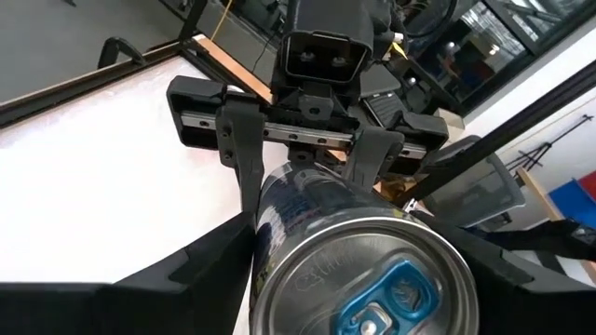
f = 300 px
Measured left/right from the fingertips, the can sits 0.3 cm right.
